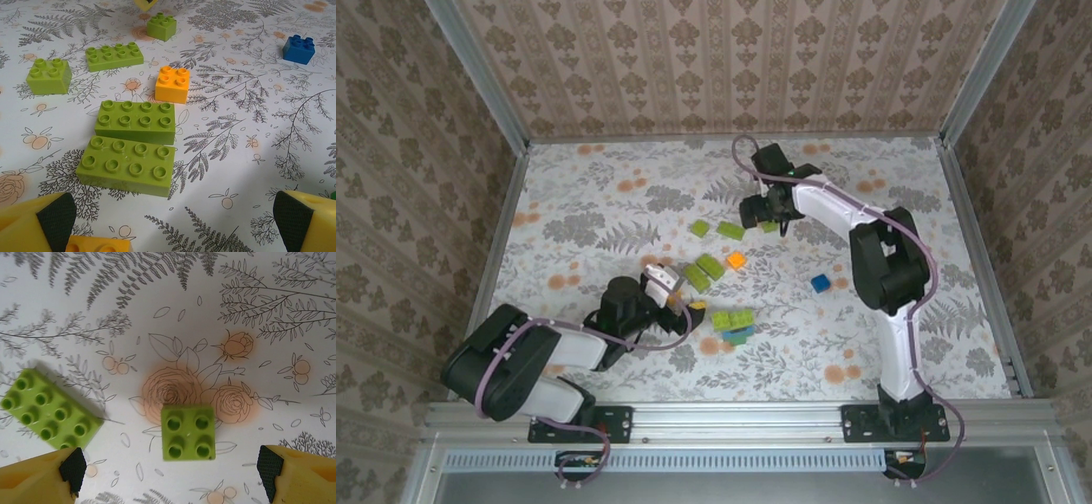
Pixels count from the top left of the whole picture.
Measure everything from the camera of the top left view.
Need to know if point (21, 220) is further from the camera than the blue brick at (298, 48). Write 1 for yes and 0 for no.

0

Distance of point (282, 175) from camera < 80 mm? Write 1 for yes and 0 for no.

0

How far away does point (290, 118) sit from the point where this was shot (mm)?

208 mm

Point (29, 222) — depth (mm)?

66 mm

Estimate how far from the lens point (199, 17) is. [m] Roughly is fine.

0.34 m

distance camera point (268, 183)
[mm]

159 mm

